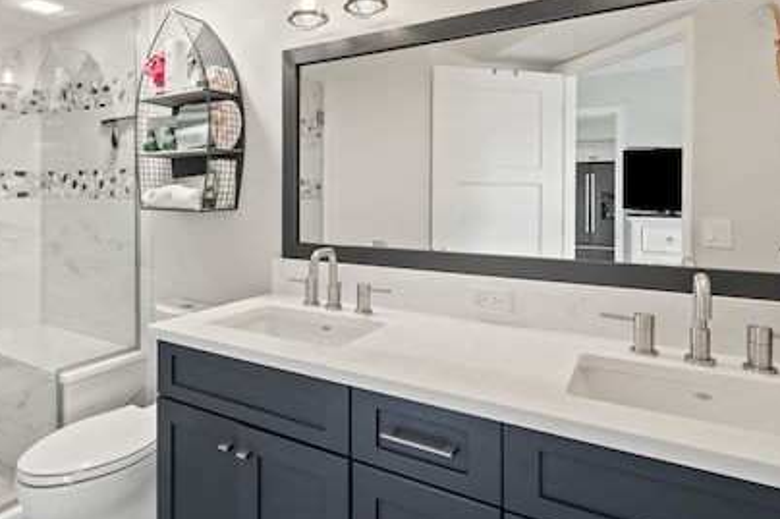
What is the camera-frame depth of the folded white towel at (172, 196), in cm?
212.1
